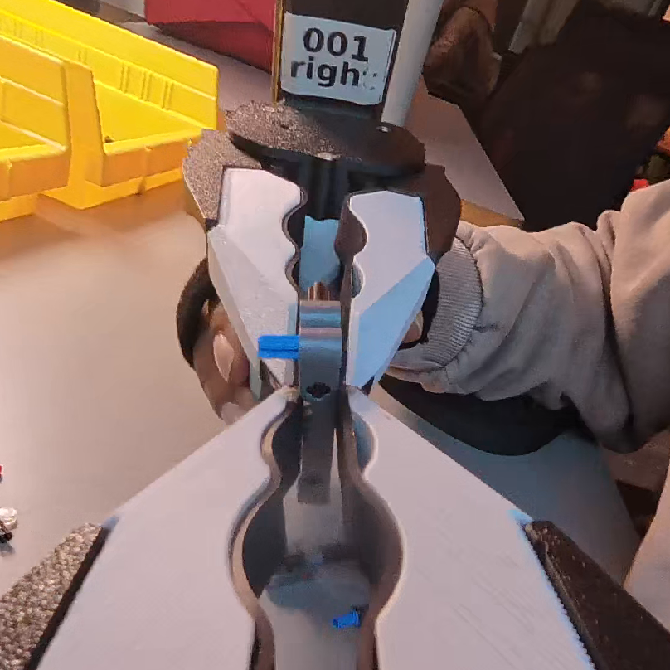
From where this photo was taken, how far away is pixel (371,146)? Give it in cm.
I'd say 25.7 cm.
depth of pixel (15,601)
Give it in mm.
I'd say 77 mm.
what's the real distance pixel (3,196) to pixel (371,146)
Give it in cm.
The distance is about 29.6 cm.
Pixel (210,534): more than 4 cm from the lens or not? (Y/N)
Y
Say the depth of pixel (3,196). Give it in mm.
That's 449 mm.
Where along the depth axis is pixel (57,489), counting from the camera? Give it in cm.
About 26.8 cm.
